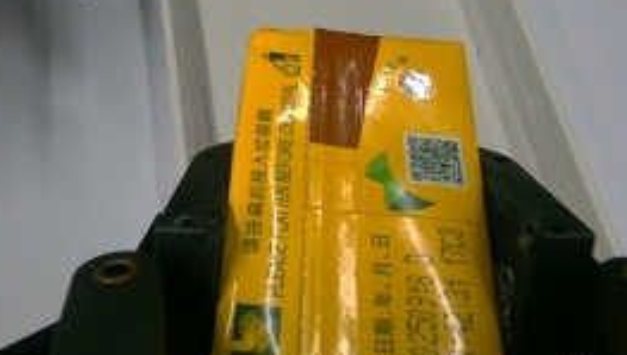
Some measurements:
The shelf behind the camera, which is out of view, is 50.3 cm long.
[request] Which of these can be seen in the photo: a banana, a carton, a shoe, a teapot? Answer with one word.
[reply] Carton
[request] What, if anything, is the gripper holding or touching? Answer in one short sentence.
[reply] The gripper is holding a yellow carton between its black jaws.
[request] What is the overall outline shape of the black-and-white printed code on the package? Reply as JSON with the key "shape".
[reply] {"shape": "square"}
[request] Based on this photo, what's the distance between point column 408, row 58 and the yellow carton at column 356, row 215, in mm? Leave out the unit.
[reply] 32
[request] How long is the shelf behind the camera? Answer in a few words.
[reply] 50.3 cm long
